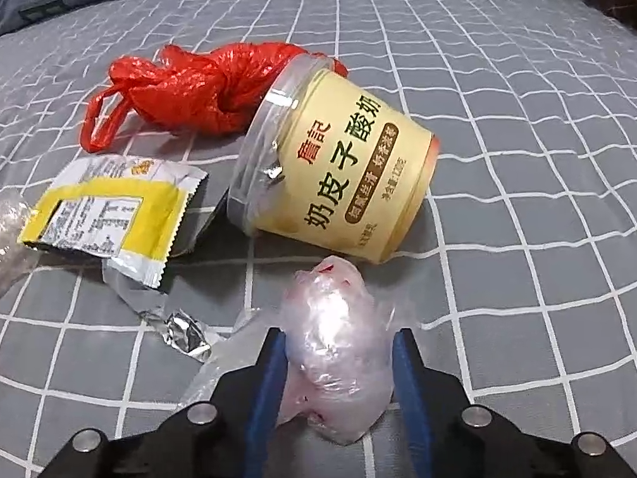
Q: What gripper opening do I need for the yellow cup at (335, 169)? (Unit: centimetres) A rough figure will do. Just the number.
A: 7
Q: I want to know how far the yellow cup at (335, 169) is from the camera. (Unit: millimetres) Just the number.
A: 140
